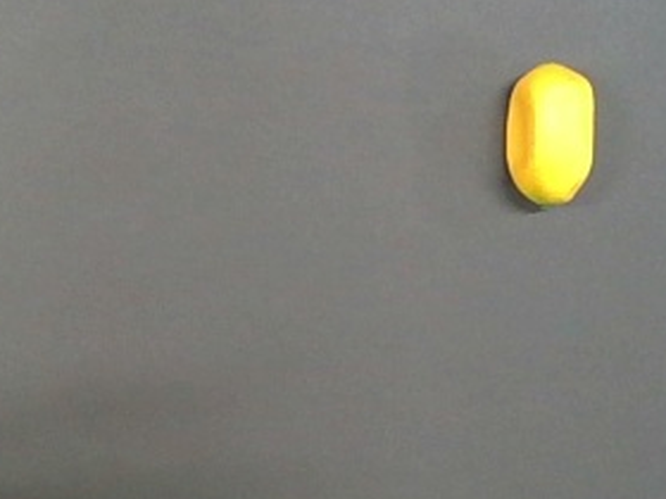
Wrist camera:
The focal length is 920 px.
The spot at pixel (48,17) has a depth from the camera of 538 mm.
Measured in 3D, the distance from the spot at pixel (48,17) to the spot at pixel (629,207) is 372 mm.
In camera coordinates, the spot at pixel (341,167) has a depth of 567 mm.
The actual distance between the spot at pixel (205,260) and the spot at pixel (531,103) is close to 215 mm.
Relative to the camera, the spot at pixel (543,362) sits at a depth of 598 mm.
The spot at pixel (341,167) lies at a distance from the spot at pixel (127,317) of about 164 mm.
